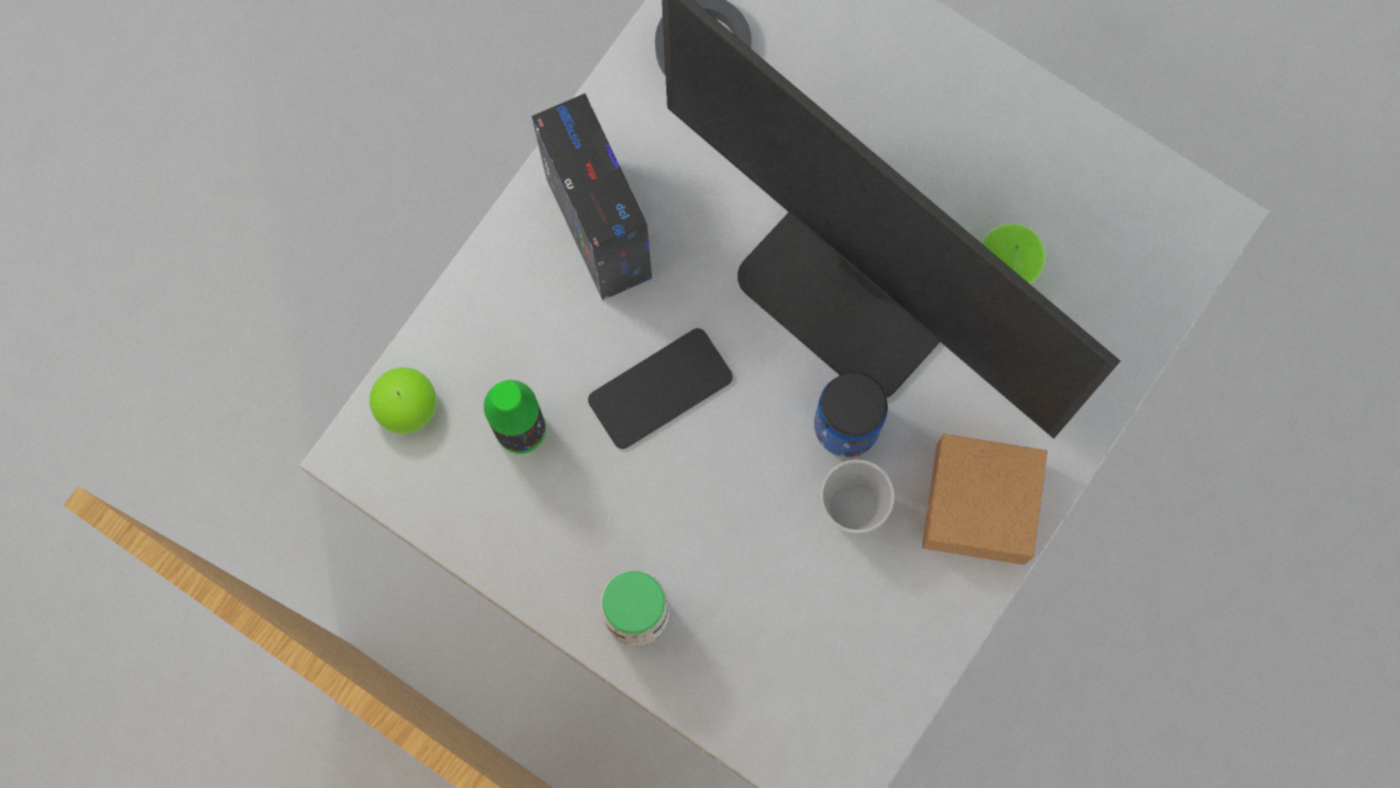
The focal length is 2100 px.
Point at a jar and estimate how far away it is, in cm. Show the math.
Position in the image: (635, 607)
Edge pixels: (627, 571), (642, 644)
Size in pixels = √((642 − 627)² + (644 − 571)²) = 75 px
True size ≈ 7.7 cm
Depth = focal length × true size ÷ size in pixels = 2100 × 7.7 ÷ 75 = 215.6 cm
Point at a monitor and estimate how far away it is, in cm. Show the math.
Position in the image: (868, 241)
Edge pixels: (667, 103), (1057, 433)
Size in pixels = √((1057 − 667)² + (433 − 103)²) = 511 px
True size ≈ 53.9 cm
Depth = focal length × true size ÷ size in pixels = 2100 × 53.9 ÷ 511 = 221.5 cm
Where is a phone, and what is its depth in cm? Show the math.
Position in the image: (660, 388)
Edge pixels: (602, 424), (717, 352)
Size in pixels = √((717 − 602)² + (424 − 352)²) = 136 px
True size ≈ 14.7 cm
Depth = focal length × true size ÷ size in pixels = 2100 × 14.7 ÷ 136 = 227.0 cm
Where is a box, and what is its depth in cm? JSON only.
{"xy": [593, 196], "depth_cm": 210.3}
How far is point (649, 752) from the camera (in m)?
3.063
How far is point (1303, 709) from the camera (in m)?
3.074
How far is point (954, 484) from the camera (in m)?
2.185
